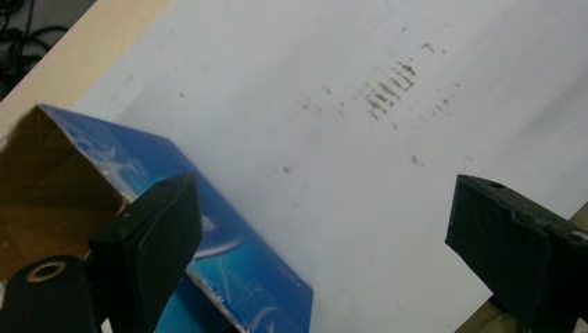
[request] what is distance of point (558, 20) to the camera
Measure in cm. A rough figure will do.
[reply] 33 cm
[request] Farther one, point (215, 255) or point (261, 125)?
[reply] point (261, 125)
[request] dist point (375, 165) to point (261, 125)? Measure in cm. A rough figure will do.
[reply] 14 cm
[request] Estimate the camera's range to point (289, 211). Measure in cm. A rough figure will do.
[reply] 34 cm
